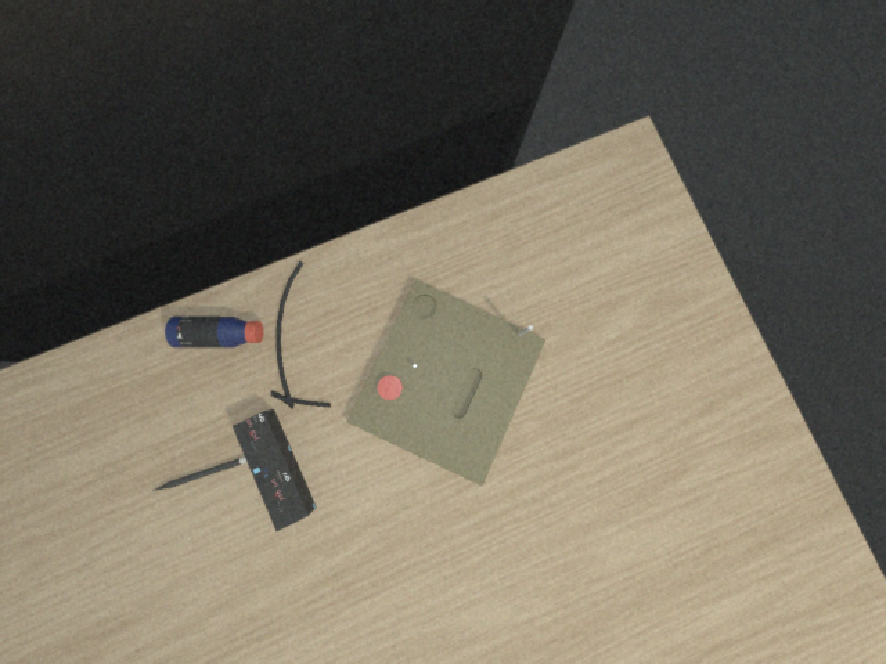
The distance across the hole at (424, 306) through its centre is 1.4 inches.
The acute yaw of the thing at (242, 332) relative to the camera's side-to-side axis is 0°.
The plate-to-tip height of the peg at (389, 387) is 0.4 inches.
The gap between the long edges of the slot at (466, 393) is 0.8 inches.
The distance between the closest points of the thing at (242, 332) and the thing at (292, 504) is 3.6 inches.
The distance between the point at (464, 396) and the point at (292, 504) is 10.2 inches.
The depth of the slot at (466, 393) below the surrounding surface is 0.4 inches.
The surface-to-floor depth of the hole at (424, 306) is 0.3 inches.
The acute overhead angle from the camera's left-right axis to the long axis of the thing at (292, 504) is 64°.
